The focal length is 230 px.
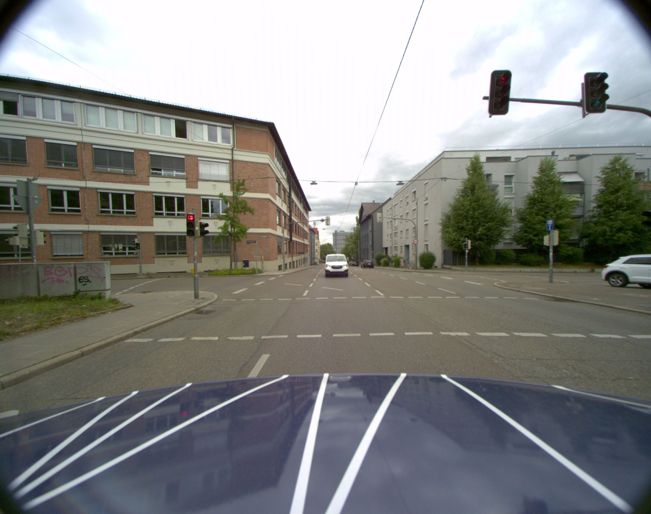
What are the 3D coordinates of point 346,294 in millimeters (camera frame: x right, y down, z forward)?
(867, 1551, 10150)

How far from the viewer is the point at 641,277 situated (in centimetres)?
1017

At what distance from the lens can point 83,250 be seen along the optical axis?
63.6 feet

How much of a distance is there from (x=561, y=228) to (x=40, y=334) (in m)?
32.9

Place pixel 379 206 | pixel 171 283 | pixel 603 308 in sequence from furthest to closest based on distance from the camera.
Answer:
pixel 379 206 > pixel 171 283 > pixel 603 308

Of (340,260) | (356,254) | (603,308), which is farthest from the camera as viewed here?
(356,254)

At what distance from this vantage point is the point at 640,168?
89.4 ft

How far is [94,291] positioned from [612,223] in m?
37.2

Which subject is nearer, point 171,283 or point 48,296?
point 48,296

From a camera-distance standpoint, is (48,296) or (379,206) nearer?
(48,296)

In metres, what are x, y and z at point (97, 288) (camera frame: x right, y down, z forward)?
(-7.84, 0.98, 7.81)

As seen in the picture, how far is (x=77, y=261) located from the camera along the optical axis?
19209 millimetres

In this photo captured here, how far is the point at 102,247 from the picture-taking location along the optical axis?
65.0 ft

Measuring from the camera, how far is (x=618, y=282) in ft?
36.1

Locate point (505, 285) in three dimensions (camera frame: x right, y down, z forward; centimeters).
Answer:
(976, 144, 1248)

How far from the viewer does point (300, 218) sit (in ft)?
168

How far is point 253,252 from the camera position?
24.1 meters

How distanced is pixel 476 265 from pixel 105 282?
93.8 feet

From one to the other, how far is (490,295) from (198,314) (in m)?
11.4

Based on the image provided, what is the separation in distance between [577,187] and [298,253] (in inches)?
1601

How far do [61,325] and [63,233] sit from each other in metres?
20.6

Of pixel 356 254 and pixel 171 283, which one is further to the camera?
pixel 356 254

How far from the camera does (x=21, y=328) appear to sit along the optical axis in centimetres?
506
